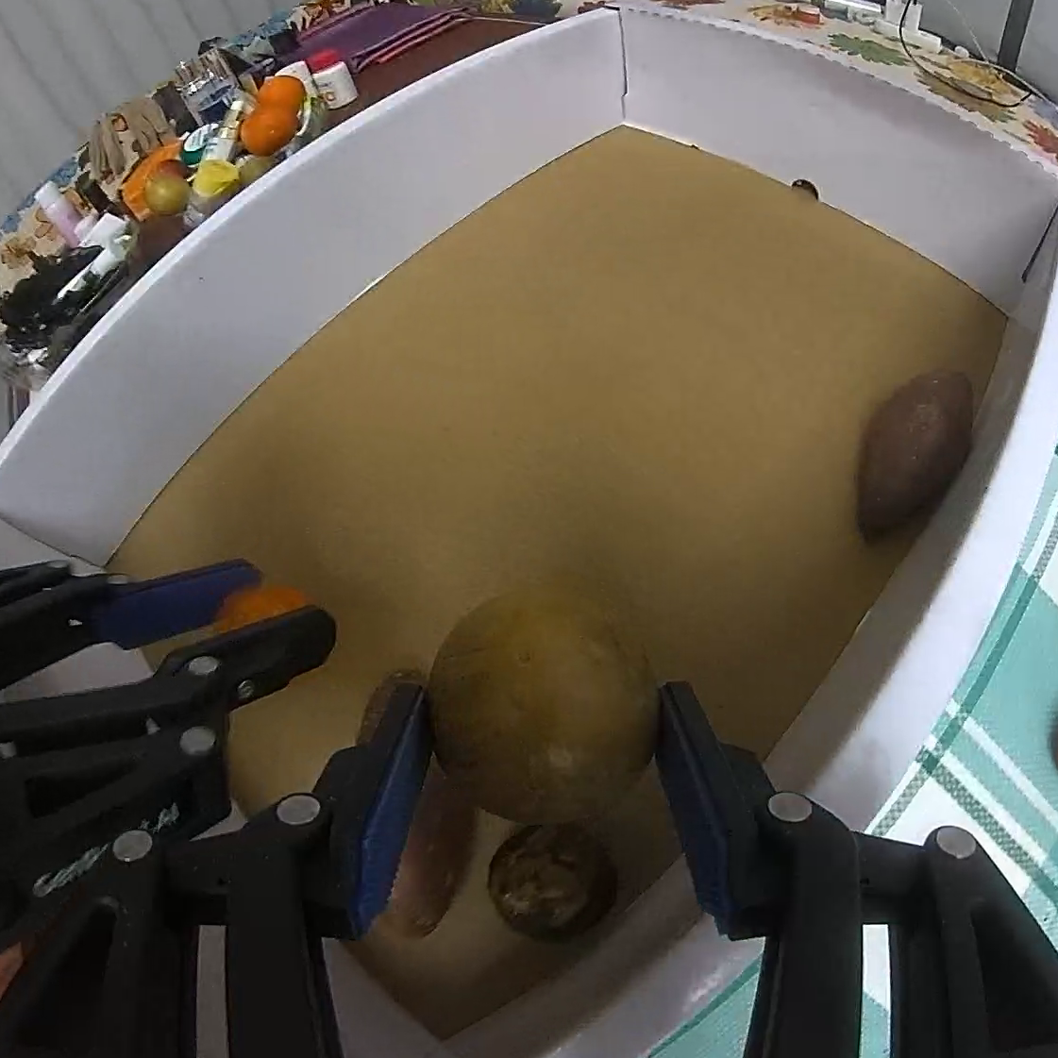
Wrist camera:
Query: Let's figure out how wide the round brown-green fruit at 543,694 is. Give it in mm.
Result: The round brown-green fruit at 543,694: about 43mm.
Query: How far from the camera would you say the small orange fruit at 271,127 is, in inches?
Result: 17.7in.
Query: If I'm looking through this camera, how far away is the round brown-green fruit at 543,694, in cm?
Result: 9.7cm.
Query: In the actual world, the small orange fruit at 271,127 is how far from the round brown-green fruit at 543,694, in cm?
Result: About 65.6cm, straight-line.
